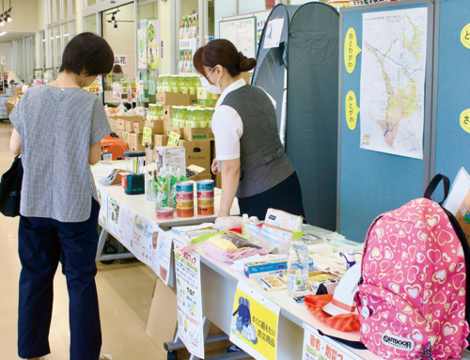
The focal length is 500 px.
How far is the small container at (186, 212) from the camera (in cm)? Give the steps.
Endpoints: (176, 212), (193, 212)
Physical size ≈ 9.1 cm
Apparent size = 193 − 176 = 17 px
Depth = focal length × physical size ÷ apparent size = 500 × 9.1 ÷ 17 = 267.6 cm
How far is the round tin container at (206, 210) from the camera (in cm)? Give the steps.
Endpoints: (197, 210), (214, 210)
Physical size ≈ 9.2 cm
Apparent size = 214 − 197 = 17 px
Depth = focal length × physical size ÷ apparent size = 500 × 9.2 ÷ 17 = 270.6 cm
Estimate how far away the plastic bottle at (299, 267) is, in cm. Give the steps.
Endpoints: (298, 230), (297, 296)
Physical size ≈ 21.2 cm
Apparent size = √((298 − 297)² + (296 − 230)²) = 66 px
Depth = focal length × physical size ÷ apparent size = 500 × 21.2 ÷ 66 = 160.6 cm
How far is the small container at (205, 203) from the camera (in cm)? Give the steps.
Endpoints: (197, 203), (214, 202)
Physical size ≈ 9.1 cm
Apparent size = √((214 − 197)² + (203 − 202)²) = 17 px
Depth = focal length × physical size ÷ apparent size = 500 × 9.1 ÷ 17 = 267.6 cm
